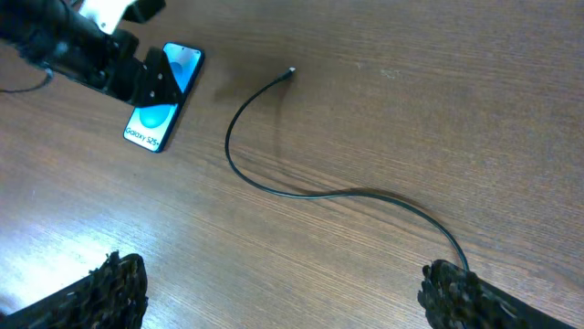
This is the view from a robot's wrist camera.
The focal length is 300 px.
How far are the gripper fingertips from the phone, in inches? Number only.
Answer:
15.3
